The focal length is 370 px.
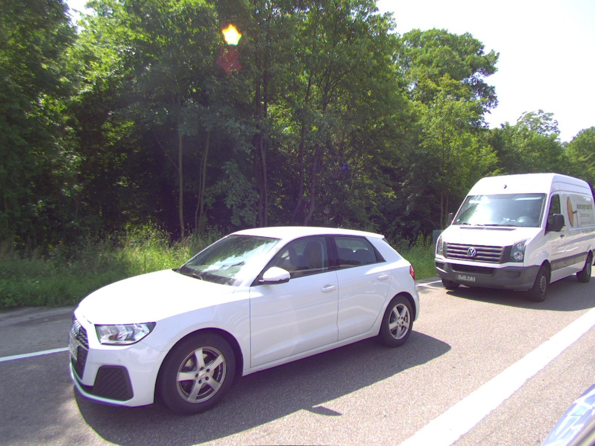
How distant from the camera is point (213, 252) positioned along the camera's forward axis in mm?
4391

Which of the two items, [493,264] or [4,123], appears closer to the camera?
[493,264]

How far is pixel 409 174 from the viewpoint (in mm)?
30734

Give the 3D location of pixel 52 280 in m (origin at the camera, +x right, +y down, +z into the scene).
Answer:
(-4.97, 1.12, 7.39)

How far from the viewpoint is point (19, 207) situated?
10.3 m

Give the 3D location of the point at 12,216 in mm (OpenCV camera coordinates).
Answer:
(-8164, -169, 10395)

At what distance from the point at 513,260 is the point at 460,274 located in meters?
0.97

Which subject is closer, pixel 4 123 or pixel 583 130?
pixel 4 123

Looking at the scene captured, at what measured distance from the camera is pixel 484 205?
29.3ft

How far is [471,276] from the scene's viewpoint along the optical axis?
24.0ft

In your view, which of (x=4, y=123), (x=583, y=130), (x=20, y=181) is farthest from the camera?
(x=583, y=130)

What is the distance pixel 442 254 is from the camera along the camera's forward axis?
7.91m

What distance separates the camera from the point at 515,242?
6.90 metres

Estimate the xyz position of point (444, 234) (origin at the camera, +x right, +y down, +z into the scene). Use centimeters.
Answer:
(317, 24, 806)

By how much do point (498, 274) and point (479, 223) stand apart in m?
1.33

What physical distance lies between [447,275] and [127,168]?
12479 mm

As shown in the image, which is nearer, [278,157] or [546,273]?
[546,273]

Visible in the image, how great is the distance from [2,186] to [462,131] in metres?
27.5

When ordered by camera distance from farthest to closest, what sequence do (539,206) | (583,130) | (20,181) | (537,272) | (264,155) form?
(583,130) > (264,155) > (20,181) > (539,206) > (537,272)

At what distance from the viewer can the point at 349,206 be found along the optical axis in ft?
59.1

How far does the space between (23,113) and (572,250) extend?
13812 millimetres

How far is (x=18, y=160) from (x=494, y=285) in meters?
11.9

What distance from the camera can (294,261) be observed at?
13.2ft
